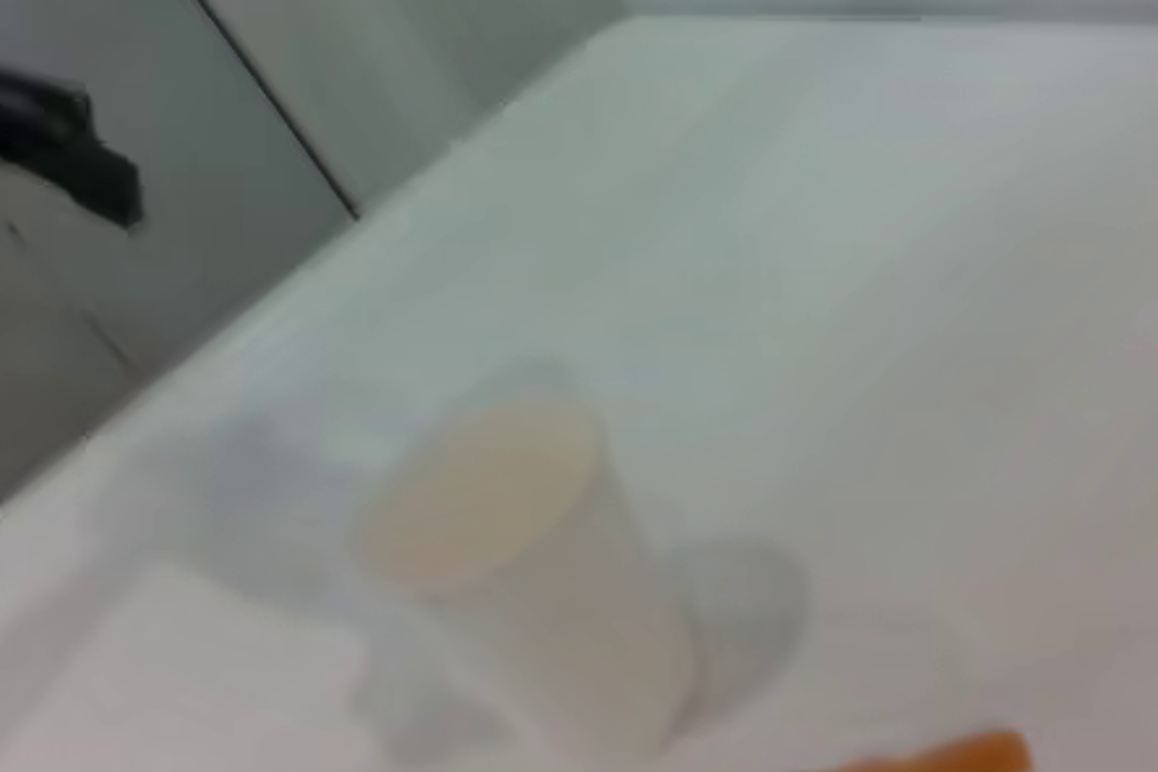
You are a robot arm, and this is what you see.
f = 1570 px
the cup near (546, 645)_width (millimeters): 57
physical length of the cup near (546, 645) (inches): 4
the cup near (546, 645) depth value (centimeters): 38
